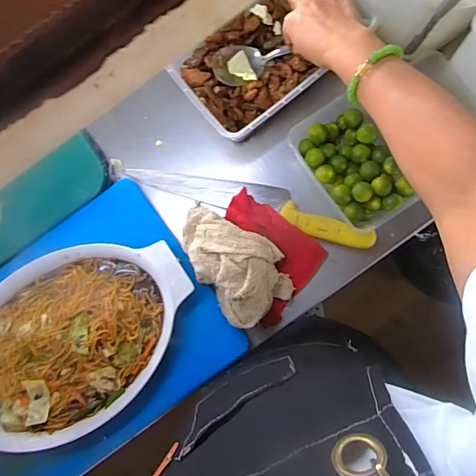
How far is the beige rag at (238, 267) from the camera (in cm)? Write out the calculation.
Opposite edges: (192, 207), (270, 309)
Physical size: about 17.3 cm
Size in the image = sqrt((270 - 192)^2 + (309 - 207)^2) = 128 px
Focal length: about 420 px
Depth = focal length * physical size / size in the image = 420 * 17.3 / 128 = 56.8 cm
